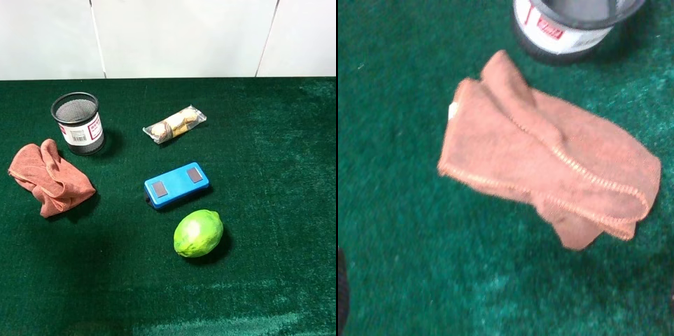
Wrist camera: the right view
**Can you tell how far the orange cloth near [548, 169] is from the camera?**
approx. 309 mm

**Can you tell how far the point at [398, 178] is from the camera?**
approx. 330 mm

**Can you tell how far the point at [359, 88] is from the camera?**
approx. 335 mm

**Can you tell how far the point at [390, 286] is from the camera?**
approx. 322 mm

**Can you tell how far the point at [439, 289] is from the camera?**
approx. 324 mm

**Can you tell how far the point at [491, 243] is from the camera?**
approx. 330 mm

